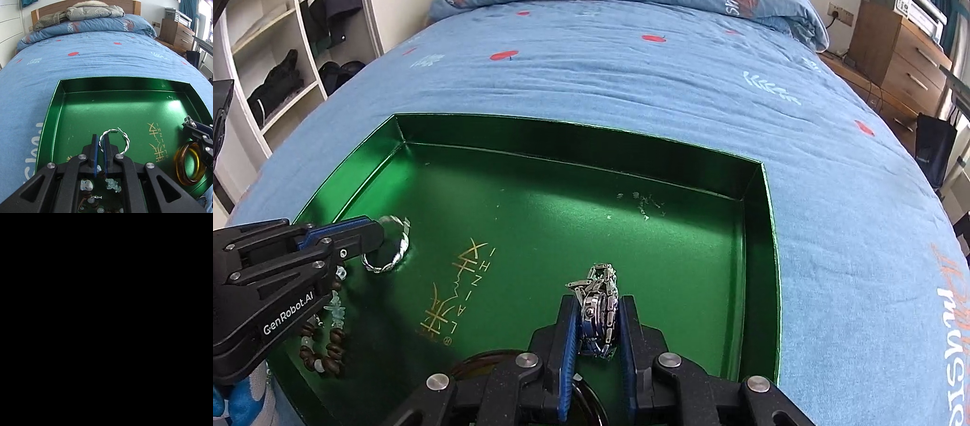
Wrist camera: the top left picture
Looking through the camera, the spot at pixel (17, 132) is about 122mm away.
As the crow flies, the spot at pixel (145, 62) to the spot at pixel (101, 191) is 358mm.
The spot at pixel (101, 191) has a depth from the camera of 83mm.
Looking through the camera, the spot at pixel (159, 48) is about 518mm away.
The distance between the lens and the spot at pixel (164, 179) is 45mm.
